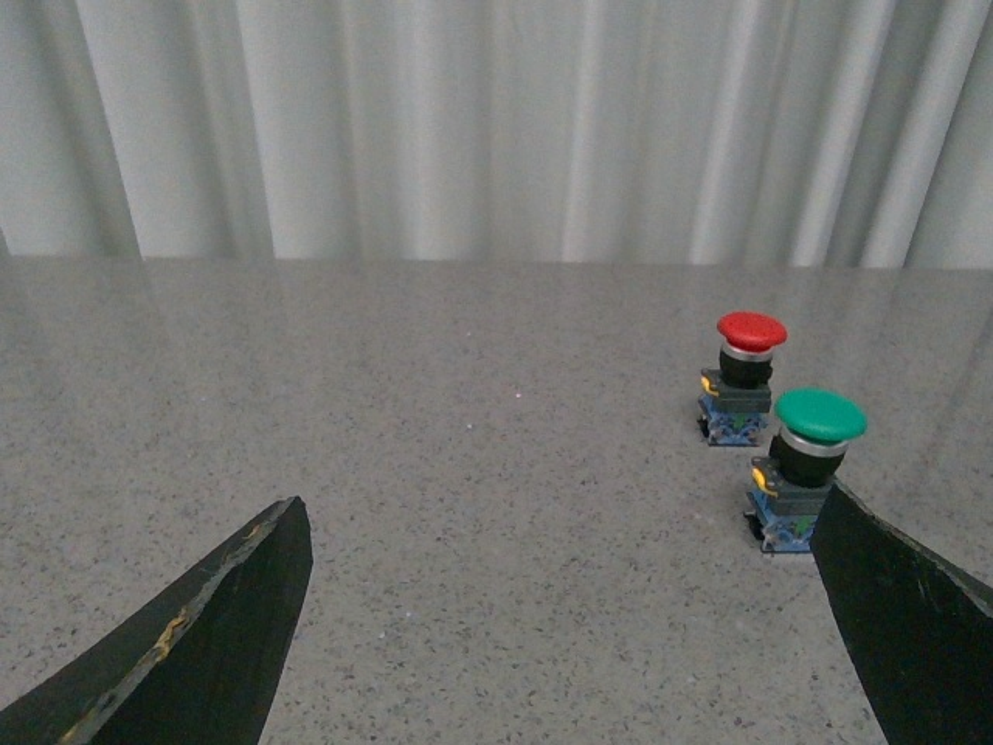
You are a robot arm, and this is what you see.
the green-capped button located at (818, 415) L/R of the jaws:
right
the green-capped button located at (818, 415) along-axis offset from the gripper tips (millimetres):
154
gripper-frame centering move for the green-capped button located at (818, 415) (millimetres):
136 right, 81 down
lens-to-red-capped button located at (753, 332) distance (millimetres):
349
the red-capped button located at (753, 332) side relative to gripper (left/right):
right
